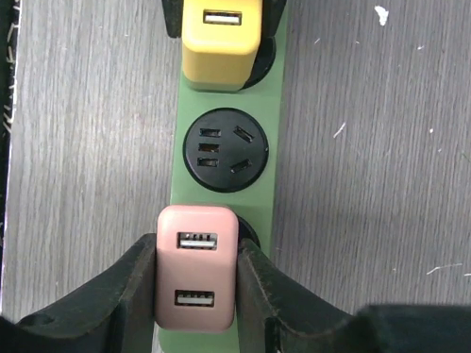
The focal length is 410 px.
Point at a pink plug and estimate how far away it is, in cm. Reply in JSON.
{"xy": [194, 262], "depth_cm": 12.5}
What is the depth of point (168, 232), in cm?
12.6
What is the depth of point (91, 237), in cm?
22.3
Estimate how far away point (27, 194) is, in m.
0.220
